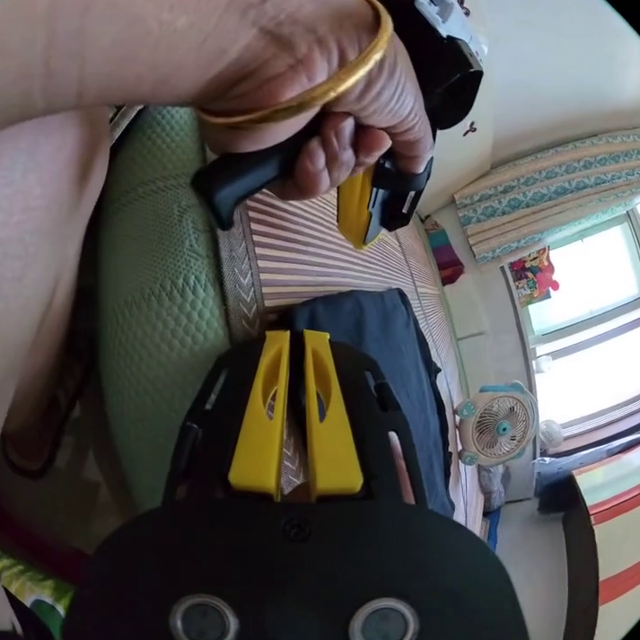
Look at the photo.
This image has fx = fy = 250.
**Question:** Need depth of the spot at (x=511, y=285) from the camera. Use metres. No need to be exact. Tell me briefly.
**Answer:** Around 2.2 metres.

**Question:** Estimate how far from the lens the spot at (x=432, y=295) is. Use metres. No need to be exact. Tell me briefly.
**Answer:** Depth: 1.7 metres.

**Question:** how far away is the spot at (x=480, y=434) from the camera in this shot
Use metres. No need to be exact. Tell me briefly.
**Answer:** Estimated at 1.1 metres.

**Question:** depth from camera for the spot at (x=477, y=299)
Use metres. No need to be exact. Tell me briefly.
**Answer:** Approximately 2.4 metres.

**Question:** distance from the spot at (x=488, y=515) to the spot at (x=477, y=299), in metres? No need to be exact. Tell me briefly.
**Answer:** Close to 2.3 metres.

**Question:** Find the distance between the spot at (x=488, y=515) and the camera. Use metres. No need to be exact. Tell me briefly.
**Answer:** Depth: 1.8 metres.

